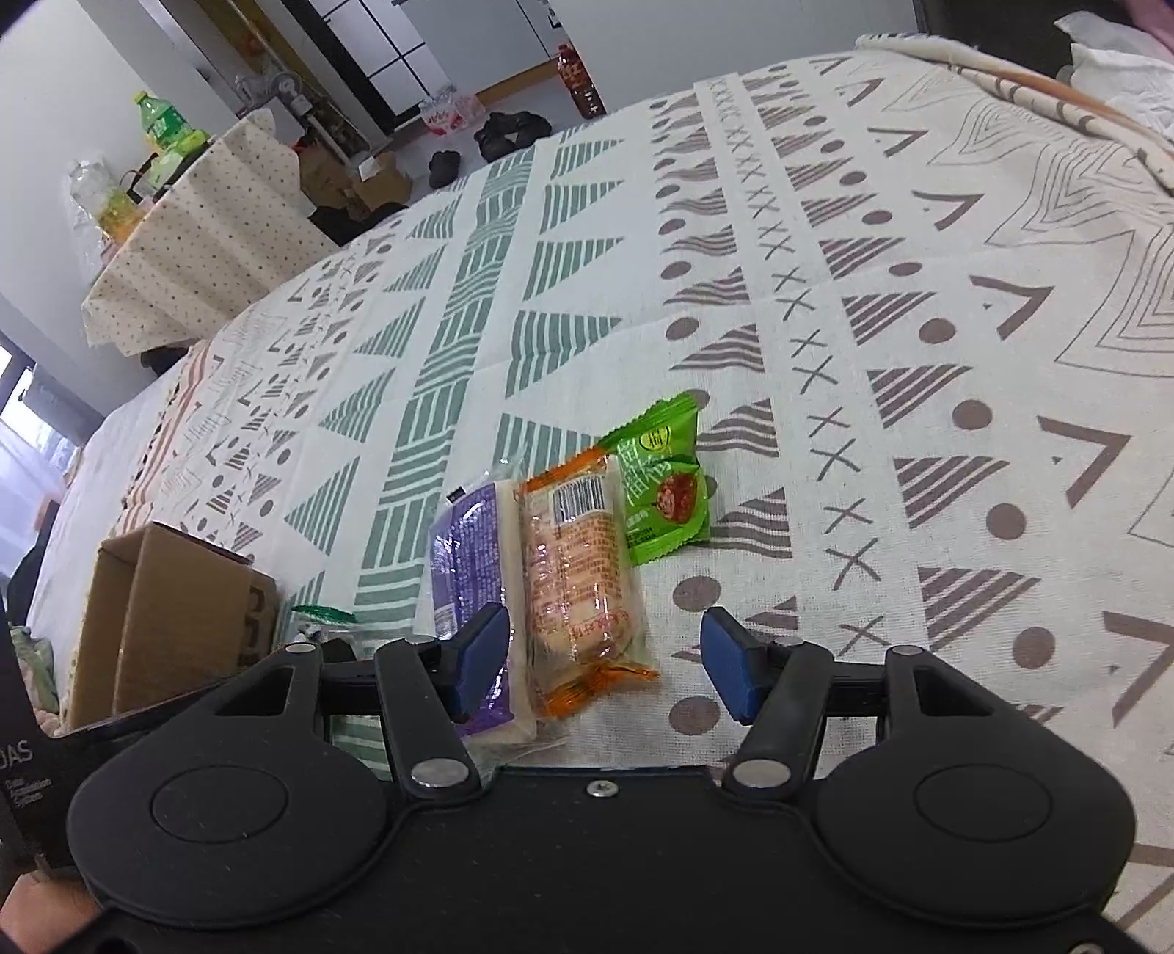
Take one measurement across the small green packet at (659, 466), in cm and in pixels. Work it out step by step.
True size ≈ 5.3 cm
Opposite edges: (645, 412), (681, 545)
Size in the image = √((681 − 645)² + (545 − 412)²) = 138 px
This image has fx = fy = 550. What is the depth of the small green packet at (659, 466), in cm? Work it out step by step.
Distance = focal length × true size / size in the image = 550 × 5.3 / 138 = 21.1 cm
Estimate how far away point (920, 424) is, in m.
0.186
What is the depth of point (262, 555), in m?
0.327
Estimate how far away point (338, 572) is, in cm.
28.2
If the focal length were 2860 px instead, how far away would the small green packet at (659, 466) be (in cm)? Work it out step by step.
Distance = focal length × true size / size in the image = 2860 × 5.3 / 138 = 109.8 cm
